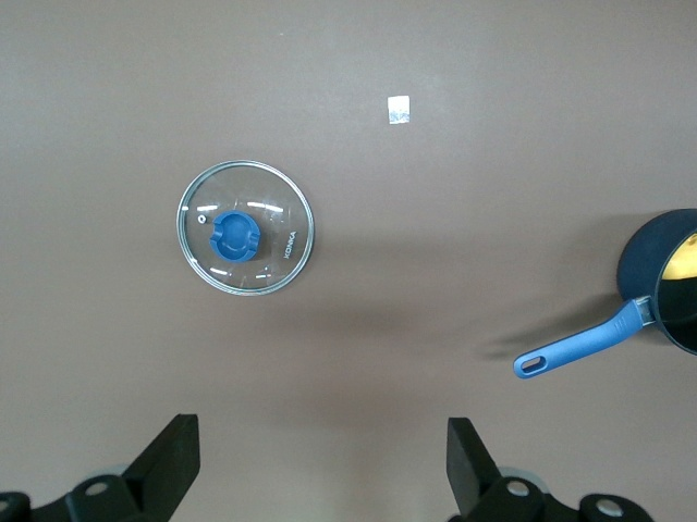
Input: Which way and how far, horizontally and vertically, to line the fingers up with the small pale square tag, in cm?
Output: About 6.5 centimetres to the right and 21.7 centimetres up.
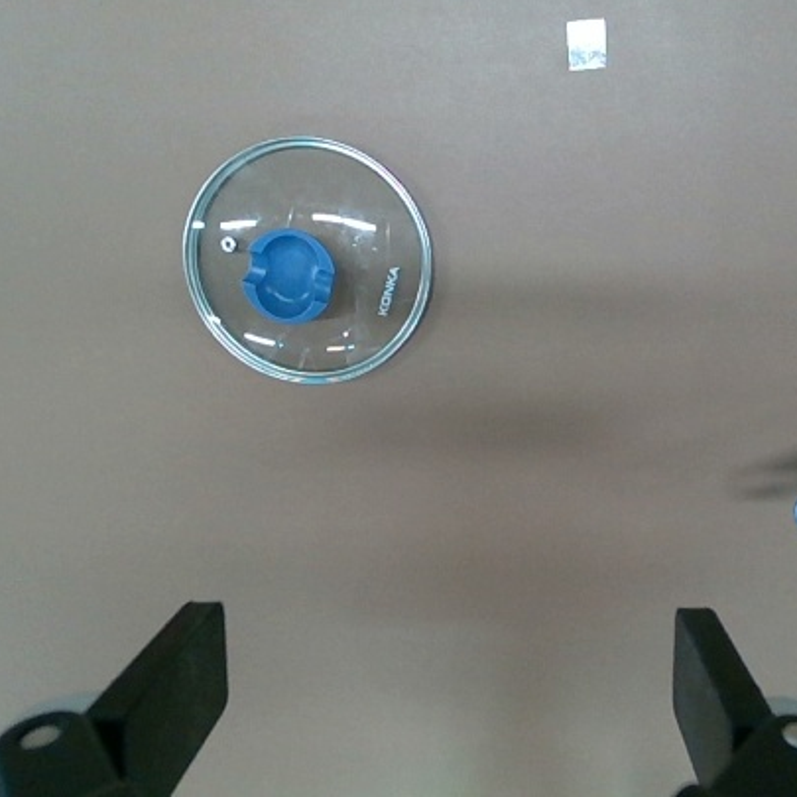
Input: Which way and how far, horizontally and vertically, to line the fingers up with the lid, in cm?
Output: About 11.5 centimetres to the left and 6.2 centimetres up.
